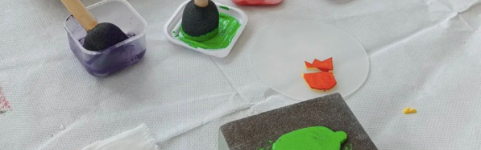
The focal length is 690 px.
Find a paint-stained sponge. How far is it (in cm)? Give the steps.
Position in the image: (104, 37)
Opposite edges: (84, 43), (123, 31)
Size in pixels = √((123 - 84)² + (43 - 31)²) = 41 px
Real size ≈ 3.8 cm
Distance = focal length · real size / size in pixels = 690 · 3.8 / 41 = 64.0 cm
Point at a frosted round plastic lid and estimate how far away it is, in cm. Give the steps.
Position in the image: (307, 46)
Opposite edges: (251, 52), (369, 65)
Size in pixels = √((369 - 251)² + (65 - 52)²) = 119 px
Real size ≈ 11.9 cm
Distance = focal length · real size / size in pixels = 690 · 11.9 / 119 = 69.0 cm
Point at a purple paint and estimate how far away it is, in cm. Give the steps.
Position in the image: (109, 56)
Opposite edges: (79, 59), (144, 53)
Size in pixels = √((144 - 79)² + (59 - 53)²) = 65 px
Real size ≈ 6.2 cm
Distance = focal length · real size / size in pixels = 690 · 6.2 / 65 = 65.8 cm
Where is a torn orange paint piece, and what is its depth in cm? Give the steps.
Position in the image: (320, 80)
Opposite edges: (304, 78), (336, 82)
Size in pixels = √((336 - 304)² + (82 - 78)²) = 32 px
Real size ≈ 3.2 cm
Distance = focal length · real size / size in pixels = 690 · 3.2 / 32 = 69.0 cm
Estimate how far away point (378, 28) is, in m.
0.729
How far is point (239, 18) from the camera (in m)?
0.724
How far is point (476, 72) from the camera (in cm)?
68.9
